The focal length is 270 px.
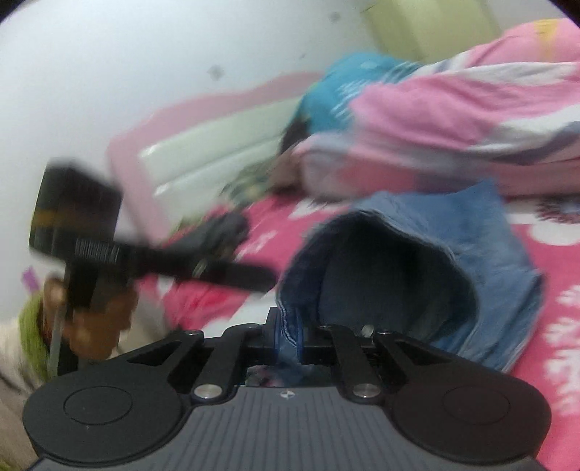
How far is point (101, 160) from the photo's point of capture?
0.94 meters

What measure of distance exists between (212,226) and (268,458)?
2.430 ft

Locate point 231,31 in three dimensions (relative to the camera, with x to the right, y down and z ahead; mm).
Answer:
(-325, -1268, 1179)

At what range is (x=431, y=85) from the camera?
418 mm

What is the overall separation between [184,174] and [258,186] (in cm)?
34.6

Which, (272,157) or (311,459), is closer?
(311,459)

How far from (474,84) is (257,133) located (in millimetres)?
1082

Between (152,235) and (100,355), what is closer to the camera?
(100,355)

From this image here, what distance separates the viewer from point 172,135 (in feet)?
3.52

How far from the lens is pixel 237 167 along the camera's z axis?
1.21 m

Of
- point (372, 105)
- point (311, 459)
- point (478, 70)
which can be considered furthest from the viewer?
point (372, 105)

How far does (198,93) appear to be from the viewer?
1139mm

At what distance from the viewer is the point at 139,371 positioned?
0.06 metres

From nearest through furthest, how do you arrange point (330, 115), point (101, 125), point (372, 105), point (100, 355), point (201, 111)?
point (100, 355)
point (372, 105)
point (330, 115)
point (101, 125)
point (201, 111)

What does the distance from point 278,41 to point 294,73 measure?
10.76 inches

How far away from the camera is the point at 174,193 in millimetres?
1083

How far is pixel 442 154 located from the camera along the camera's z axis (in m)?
0.40

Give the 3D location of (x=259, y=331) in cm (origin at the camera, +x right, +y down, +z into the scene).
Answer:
(-1.0, 3.0, 9.3)

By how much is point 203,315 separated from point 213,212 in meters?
0.76

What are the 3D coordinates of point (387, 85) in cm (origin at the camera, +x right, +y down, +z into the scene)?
(22.5, -36.7, 49.8)

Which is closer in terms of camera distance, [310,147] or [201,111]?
[310,147]

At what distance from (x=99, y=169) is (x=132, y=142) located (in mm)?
191

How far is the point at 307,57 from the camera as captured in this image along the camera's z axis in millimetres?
1451
